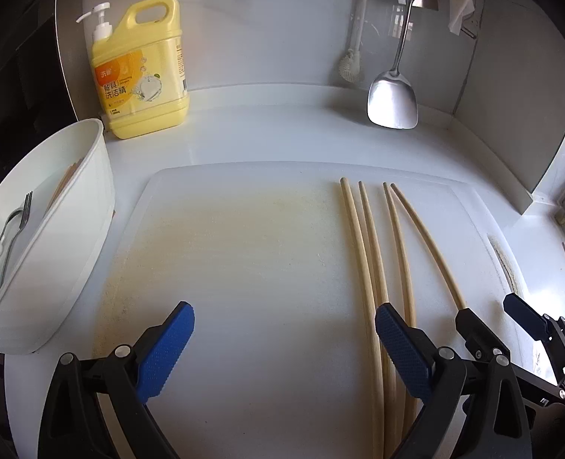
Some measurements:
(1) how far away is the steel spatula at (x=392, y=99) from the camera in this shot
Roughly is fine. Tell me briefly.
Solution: The steel spatula at (x=392, y=99) sits 280 millimetres from the camera.
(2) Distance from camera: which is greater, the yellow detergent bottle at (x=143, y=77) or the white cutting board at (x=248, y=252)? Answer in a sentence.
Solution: Between the yellow detergent bottle at (x=143, y=77) and the white cutting board at (x=248, y=252), the object deeper in the scene is the yellow detergent bottle.
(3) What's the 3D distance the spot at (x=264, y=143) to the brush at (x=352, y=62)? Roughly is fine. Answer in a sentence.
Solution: Going straight from the spot at (x=264, y=143) to the brush at (x=352, y=62) covers 224 millimetres.
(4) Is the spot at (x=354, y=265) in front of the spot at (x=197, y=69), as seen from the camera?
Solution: Yes.
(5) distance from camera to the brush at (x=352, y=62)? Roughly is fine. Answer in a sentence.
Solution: The image puts the brush at (x=352, y=62) at a depth of 290 millimetres.
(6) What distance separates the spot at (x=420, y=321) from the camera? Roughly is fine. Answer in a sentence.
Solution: The distance from the camera to the spot at (x=420, y=321) is 118 millimetres.
